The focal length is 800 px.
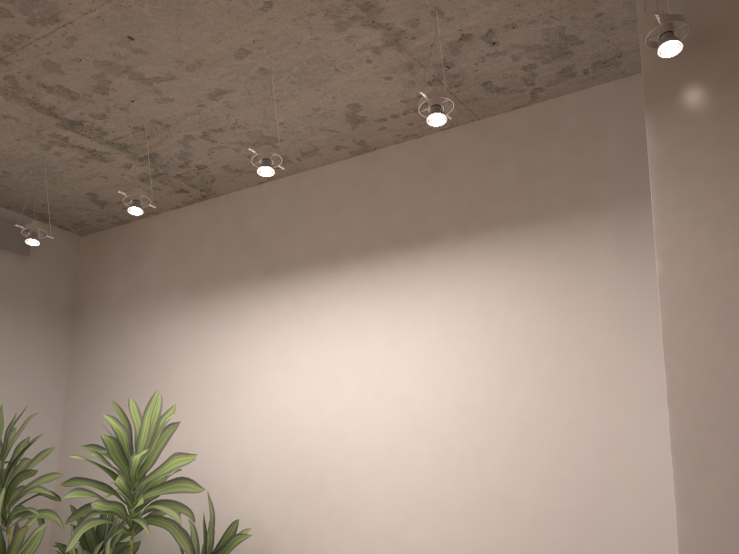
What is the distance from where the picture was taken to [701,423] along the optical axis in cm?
232

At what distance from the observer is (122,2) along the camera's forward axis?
10.2ft

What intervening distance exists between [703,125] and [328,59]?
62.1 inches

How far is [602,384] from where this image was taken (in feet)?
10.6

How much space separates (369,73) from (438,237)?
32.9 inches

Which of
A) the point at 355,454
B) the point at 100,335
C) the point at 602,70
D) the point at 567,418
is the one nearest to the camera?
the point at 567,418

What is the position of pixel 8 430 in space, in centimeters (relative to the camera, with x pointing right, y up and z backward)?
(-194, -82, -423)

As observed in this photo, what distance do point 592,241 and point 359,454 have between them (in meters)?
1.46

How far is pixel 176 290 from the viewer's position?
4.84 m

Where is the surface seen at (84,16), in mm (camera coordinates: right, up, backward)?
(-1114, 1016, -3197)

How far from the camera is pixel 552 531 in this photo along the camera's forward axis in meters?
3.18

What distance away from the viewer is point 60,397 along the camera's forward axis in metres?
5.17

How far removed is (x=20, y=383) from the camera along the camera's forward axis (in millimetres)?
4945

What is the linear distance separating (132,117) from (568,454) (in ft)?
8.45

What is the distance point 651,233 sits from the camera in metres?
3.30

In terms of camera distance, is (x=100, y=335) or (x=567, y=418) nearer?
(x=567, y=418)

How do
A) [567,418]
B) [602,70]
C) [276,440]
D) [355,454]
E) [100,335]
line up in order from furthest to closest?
1. [100,335]
2. [276,440]
3. [355,454]
4. [602,70]
5. [567,418]

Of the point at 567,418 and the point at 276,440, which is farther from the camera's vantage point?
the point at 276,440

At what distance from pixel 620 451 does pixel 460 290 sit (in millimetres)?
1036

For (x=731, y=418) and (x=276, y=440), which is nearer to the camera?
(x=731, y=418)

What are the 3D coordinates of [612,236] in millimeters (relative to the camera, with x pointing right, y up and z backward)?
(1017, 167, -3386)

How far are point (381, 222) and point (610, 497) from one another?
1.75 m

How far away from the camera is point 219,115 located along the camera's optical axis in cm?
392
